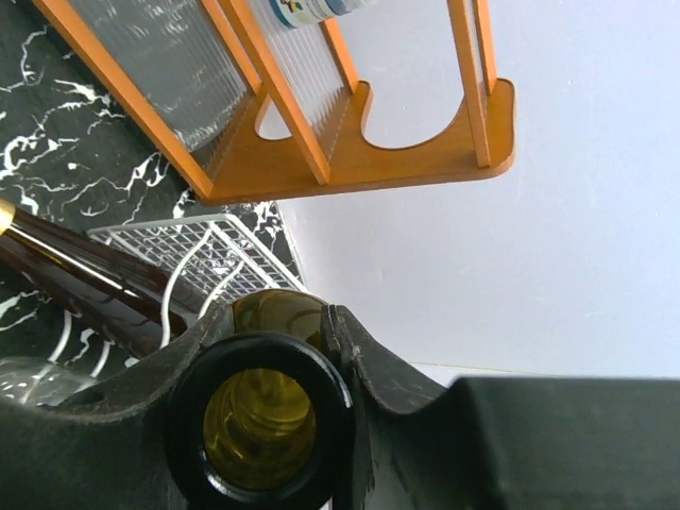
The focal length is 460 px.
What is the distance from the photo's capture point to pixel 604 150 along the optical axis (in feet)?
1.65

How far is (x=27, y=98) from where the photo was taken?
12.40 inches

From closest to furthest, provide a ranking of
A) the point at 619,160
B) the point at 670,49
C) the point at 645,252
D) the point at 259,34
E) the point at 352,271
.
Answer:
the point at 259,34, the point at 670,49, the point at 619,160, the point at 645,252, the point at 352,271

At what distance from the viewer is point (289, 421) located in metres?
0.10

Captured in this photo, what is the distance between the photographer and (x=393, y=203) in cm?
61.0

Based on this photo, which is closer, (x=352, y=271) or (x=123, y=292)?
(x=123, y=292)

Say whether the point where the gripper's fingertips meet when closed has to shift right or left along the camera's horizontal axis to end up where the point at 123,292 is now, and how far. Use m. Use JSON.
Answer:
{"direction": "left", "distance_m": 0.136}

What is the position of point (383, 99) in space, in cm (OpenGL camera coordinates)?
(4.8, 18.0, -53.9)

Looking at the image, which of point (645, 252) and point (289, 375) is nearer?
point (289, 375)

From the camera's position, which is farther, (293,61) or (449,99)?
(449,99)

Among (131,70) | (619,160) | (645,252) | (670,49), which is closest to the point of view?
(131,70)

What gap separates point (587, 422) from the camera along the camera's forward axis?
1.32 inches

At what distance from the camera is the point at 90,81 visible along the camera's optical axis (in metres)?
0.36

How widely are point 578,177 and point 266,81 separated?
1.223 feet

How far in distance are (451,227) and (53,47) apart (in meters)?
0.47

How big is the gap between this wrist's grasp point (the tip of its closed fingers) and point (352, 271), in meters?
0.54

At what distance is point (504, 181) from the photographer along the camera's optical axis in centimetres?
55.1

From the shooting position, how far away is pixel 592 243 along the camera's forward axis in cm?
56.0

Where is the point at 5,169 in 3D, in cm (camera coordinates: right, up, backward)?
(-23.2, 6.0, -30.0)

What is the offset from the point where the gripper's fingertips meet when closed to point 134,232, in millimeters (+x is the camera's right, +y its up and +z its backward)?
(-148, 38, -216)

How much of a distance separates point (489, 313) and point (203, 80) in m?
0.47

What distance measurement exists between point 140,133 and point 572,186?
458 millimetres

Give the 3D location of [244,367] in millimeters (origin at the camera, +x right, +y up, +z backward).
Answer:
(-19, -22, -88)

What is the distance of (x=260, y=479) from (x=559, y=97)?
0.51 meters

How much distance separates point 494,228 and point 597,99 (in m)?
0.18

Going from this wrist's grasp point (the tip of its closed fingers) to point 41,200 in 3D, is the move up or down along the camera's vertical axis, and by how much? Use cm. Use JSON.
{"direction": "up", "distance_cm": 6.0}

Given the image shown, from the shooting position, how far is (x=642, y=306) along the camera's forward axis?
1.909ft
